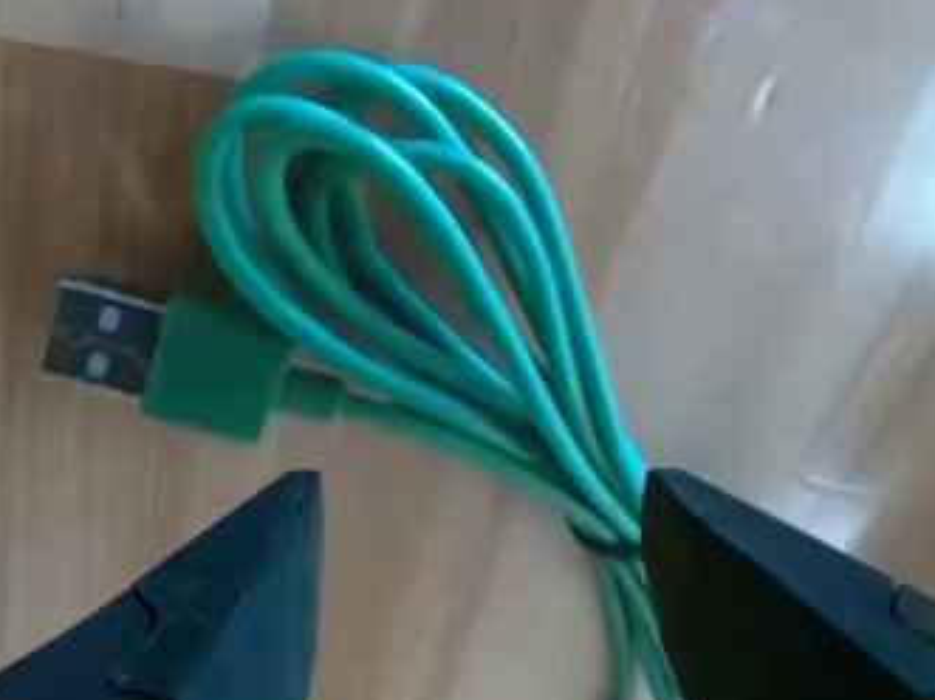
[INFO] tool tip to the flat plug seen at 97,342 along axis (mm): 11
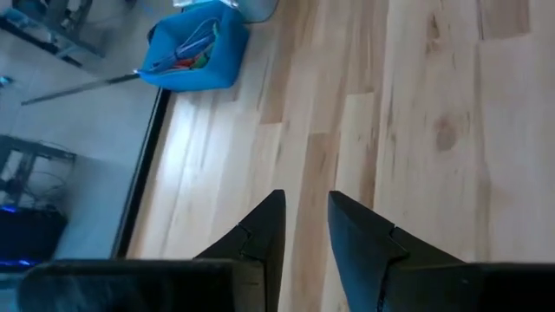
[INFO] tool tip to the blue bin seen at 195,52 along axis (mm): 403
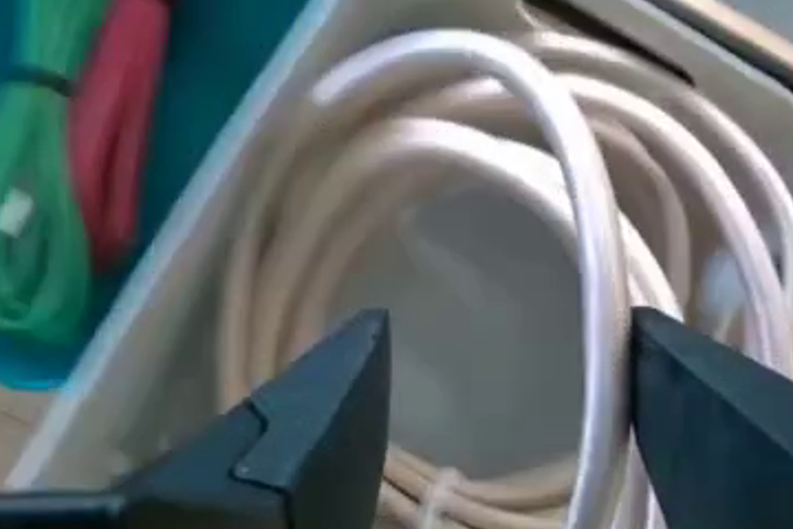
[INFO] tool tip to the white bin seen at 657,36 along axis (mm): 98
